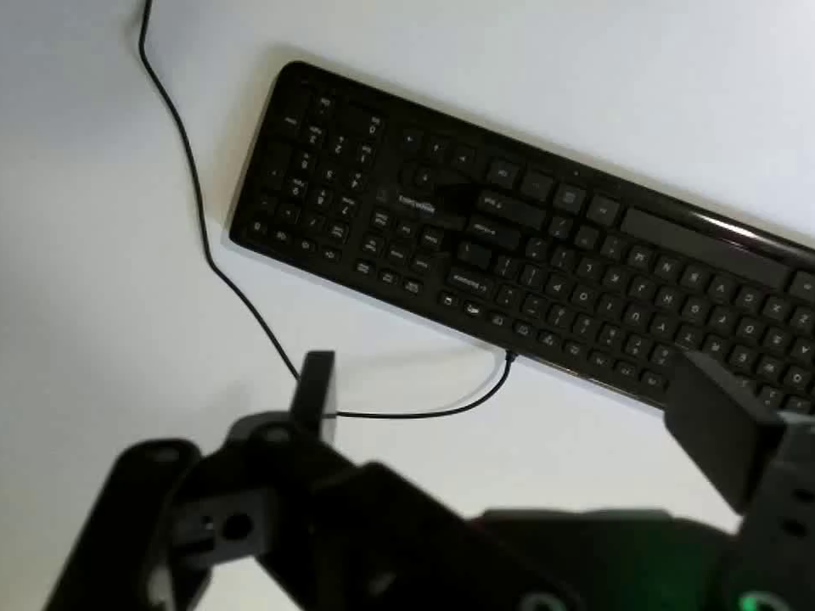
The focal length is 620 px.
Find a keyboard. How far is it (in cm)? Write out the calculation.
Location: (532, 251)
Opposite edges: (533, 358), (602, 171)
Span in pixels = sqrt((602 - 533)**2 + (358 - 171)**2) = 199 px
Physical span ~ 13.7 cm
Distance = focal length * physical span / span in pixels = 620 * 13.7 / 199 = 42.7 cm
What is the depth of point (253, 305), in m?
0.496
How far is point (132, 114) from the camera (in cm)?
47.2
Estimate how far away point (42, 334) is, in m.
0.538
